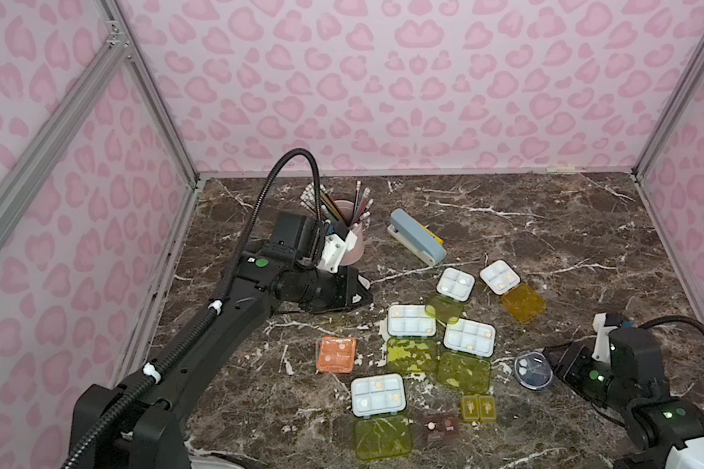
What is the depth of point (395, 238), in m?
1.097
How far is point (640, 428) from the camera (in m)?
0.600
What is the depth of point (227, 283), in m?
0.567
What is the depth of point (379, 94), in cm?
109.7
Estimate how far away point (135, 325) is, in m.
1.021
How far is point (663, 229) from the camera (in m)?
1.173
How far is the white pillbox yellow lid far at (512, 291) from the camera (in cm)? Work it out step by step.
Opposite edges: (486, 265), (539, 317)
True span: about 15.3 cm
Span in the image = sqrt((539 - 486)^2 + (317 - 265)^2) = 74 px
Focal length: about 470 px
Depth = focal length * true span / span in the image = 470 * 15.3 / 74 = 97.2 cm
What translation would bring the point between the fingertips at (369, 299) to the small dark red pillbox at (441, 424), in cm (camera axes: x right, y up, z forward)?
12.6, -23.0, 3.3
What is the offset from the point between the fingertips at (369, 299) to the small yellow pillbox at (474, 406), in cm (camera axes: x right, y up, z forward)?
18.5, -19.5, 2.6
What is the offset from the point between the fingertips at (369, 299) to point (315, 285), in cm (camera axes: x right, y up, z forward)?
-7.5, 4.3, -11.5
